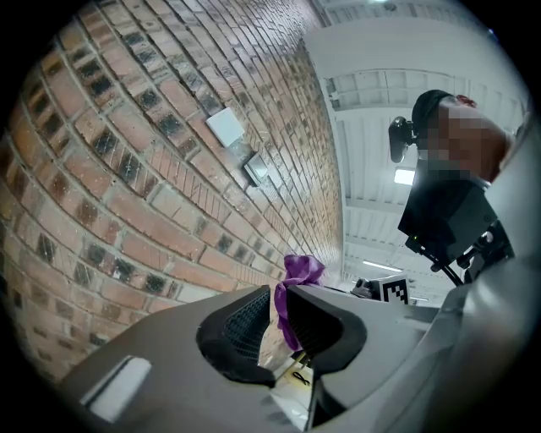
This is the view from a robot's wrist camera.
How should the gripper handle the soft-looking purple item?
Pinch it gently between the jaws.
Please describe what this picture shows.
A fisheye view from a gripper shows two black jaws near a piece of purple material, with a brick wall on one side and a person in dark clothing beneath a white ceiling on the other.
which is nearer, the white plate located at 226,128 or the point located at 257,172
The white plate.
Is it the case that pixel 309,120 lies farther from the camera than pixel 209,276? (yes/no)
Yes.
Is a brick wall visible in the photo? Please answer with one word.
Yes
